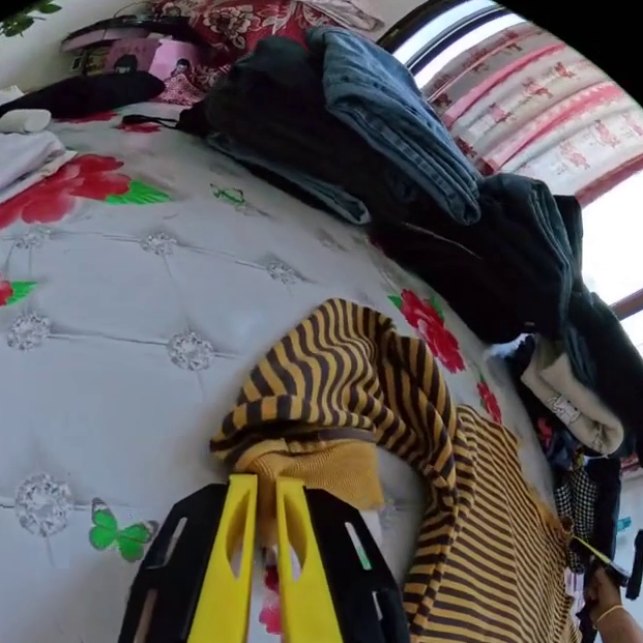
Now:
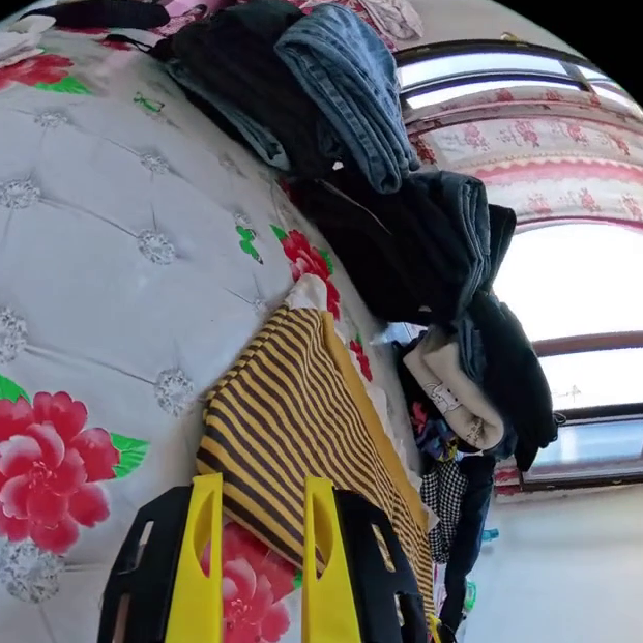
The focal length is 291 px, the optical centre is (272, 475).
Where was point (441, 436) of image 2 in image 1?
[568, 446]
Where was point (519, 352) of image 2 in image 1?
[623, 351]
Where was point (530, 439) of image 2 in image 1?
out of view
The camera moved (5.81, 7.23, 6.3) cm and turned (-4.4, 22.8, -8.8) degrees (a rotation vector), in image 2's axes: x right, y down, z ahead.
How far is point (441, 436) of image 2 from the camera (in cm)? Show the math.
Match in image 1: (568, 446)
Lens distortion: too large to triangulate
Depth by eye ≈ 65.7 cm
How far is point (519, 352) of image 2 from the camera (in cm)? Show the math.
Match in image 1: (623, 351)
Lens distortion: too large to triangulate
Depth by eye ≈ 41.4 cm
